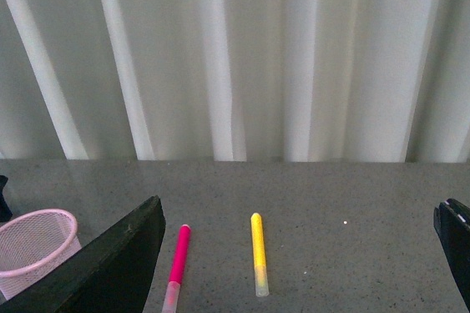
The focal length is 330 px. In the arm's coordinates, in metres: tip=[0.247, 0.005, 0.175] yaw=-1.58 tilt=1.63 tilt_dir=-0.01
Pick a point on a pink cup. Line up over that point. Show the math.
Pink cup: pixel (33, 250)
Where the gripper would land: below the image
Gap right in the image ≈ -0.284 m
Gap up in the image ≈ 0.194 m
Image right, in the arm's axes = (cos(yaw), sin(yaw)) = (cos(-1.58), sin(-1.58)) = (-0.009, -1.000)
Image up, in the arm's axes = (-sin(yaw), cos(yaw)) = (1.000, -0.009)
Move = gap right · image right + gap up · image up = -0.284 · (-0.009, -1.000) + 0.194 · (1.000, -0.009) = (0.197, 0.282) m
Target = tip + move = (0.247, 0.005) + (0.197, 0.282) = (0.444, 0.287) m
Length of the move = √(0.197² + 0.282²) = 0.344 m
Lined up already (within 0.02 m)? 0.344 ≥ 0.02, so no
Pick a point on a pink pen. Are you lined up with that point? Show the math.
Pink pen: pixel (174, 266)
Where the gripper would land: below the image
Gap right in the image ≈ -0.135 m
Gap up in the image ≈ 0.217 m
Image right, in the arm's axes = (cos(yaw), sin(yaw)) = (cos(-1.58), sin(-1.58)) = (-0.009, -1.000)
Image up, in the arm's axes = (-sin(yaw), cos(yaw)) = (1.000, -0.009)
Move = gap right · image right + gap up · image up = -0.135 · (-0.009, -1.000) + 0.217 · (1.000, -0.009) = (0.218, 0.133) m
Target = tip + move = (0.247, 0.005) + (0.218, 0.133) = (0.465, 0.138) m
Length of the move = √(0.218² + 0.133²) = 0.255 m
Lined up (within 0.02 m)? 0.255 ≥ 0.02, so no
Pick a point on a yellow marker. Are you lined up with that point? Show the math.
Yellow marker: pixel (260, 254)
Where the gripper would land: below the image
Gap right in the image ≈ -0.027 m
Gap up in the image ≈ 0.237 m
Image right, in the arm's axes = (cos(yaw), sin(yaw)) = (cos(-1.58), sin(-1.58)) = (-0.009, -1.000)
Image up, in the arm's axes = (-sin(yaw), cos(yaw)) = (1.000, -0.009)
Move = gap right · image right + gap up · image up = -0.027 · (-0.009, -1.000) + 0.237 · (1.000, -0.009) = (0.237, 0.025) m
Target = tip + move = (0.247, 0.005) + (0.237, 0.025) = (0.484, 0.030) m
Length of the move = √(0.237² + 0.025²) = 0.238 m
Lined up (within 0.02 m)? 0.238 ≥ 0.02, so no
